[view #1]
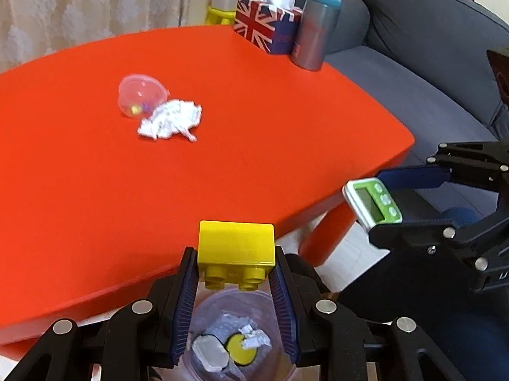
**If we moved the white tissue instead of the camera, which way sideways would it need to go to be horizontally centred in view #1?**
Right

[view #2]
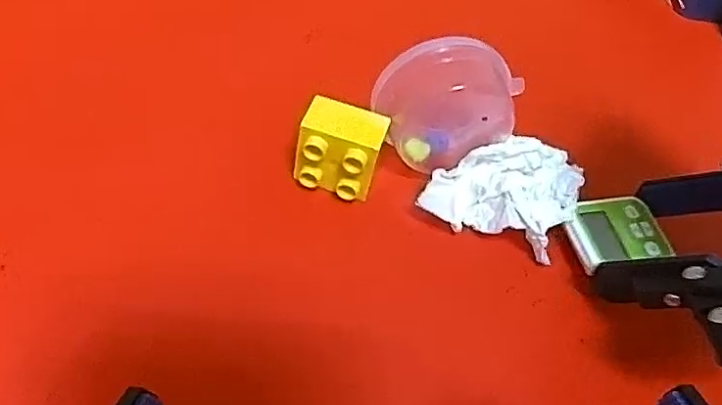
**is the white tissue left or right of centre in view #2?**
Right

